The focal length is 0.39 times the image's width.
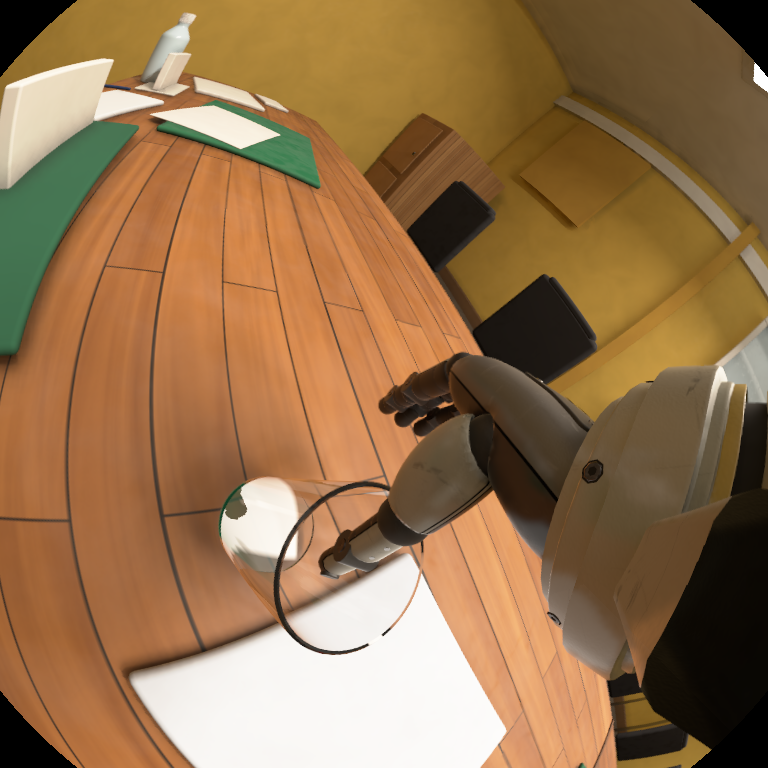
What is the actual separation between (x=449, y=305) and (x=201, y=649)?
2.112 feet

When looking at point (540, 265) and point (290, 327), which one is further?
point (540, 265)

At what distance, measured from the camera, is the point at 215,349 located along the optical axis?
20.5cm

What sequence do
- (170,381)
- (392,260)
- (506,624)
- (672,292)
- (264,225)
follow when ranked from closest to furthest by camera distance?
(170,381) < (506,624) < (264,225) < (392,260) < (672,292)

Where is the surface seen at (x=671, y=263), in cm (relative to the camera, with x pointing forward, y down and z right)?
(160.5, -108.8, 259.5)

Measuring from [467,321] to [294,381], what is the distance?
3120mm

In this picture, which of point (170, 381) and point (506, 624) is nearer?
point (170, 381)

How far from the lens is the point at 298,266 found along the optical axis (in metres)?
0.333

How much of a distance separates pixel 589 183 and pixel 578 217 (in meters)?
0.456

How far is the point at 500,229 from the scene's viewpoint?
113.98 inches

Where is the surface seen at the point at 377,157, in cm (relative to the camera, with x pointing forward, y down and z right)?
(255.7, -245.4, -7.0)

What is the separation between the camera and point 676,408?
2.7 centimetres

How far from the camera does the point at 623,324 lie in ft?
6.631

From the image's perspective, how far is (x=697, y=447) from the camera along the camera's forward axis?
0.069ft

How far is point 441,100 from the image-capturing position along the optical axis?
203.5cm

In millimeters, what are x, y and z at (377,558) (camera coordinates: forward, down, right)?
(94, 63, -2)

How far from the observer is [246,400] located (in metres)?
0.203

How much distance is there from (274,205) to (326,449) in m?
0.382

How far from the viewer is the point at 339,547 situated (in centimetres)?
10.1

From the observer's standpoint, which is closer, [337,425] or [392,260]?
[337,425]

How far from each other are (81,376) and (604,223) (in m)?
3.438

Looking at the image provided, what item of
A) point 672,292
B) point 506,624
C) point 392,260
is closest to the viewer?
point 506,624

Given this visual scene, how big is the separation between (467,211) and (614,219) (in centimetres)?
195.3
